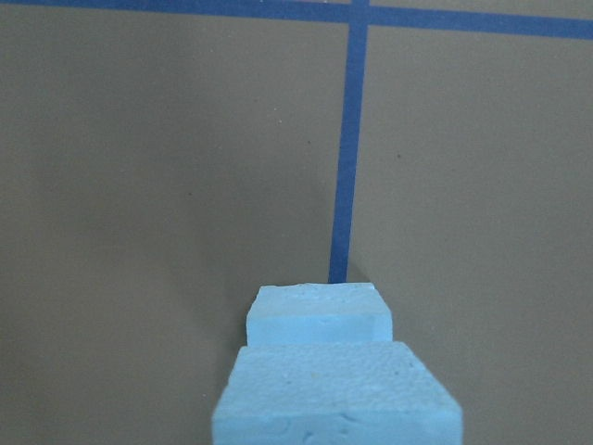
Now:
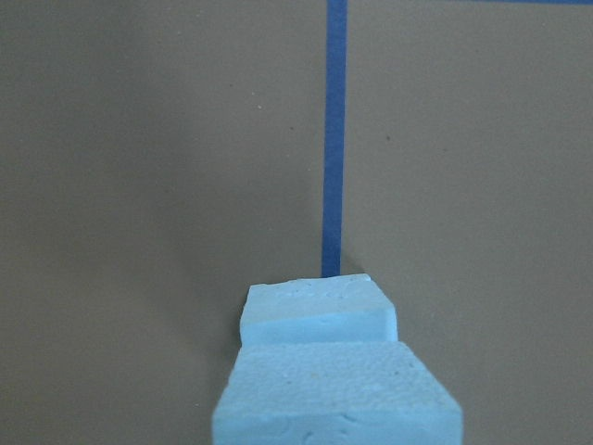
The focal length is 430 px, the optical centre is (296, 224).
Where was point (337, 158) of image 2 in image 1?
[350, 173]
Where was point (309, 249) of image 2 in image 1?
[318, 256]
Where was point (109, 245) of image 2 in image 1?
[135, 240]
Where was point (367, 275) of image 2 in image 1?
[371, 284]
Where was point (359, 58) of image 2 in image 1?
[375, 81]
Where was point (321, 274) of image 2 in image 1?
[328, 280]
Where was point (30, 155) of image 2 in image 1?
[71, 154]
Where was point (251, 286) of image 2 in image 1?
[261, 287]
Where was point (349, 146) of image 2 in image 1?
[362, 161]
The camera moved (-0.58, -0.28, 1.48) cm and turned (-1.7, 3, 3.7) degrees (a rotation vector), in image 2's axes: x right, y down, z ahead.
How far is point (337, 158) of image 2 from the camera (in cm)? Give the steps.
Same point in image 1: (350, 173)
Lens distortion: small
Corrected for the turn = (350, 173) rotated by (1.7, -3, -3.7) degrees = (324, 158)
Parallax in x = 324 - 337 = -13 px
Pixels from centre = 324 - 296 = 28 px
Depth = (focal length * move right - pixels from centre * move ahead) / parallax = (430 * (-0.58) - 28 * 1.48) / (-13) = (-249.4 - 41.44) / (-13) = -290.84 / (-13) = 22.4 cm
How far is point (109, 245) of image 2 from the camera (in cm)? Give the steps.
Same point in image 1: (135, 240)
Lens distortion: small
Corrected for the turn = (135, 240) rotated by (1.7, -3, -3.7) degrees = (110, 239)
Parallax in y = 239 - 245 = -6 px, too small to triangulate
Estimated depth ≈ 21.5 cm
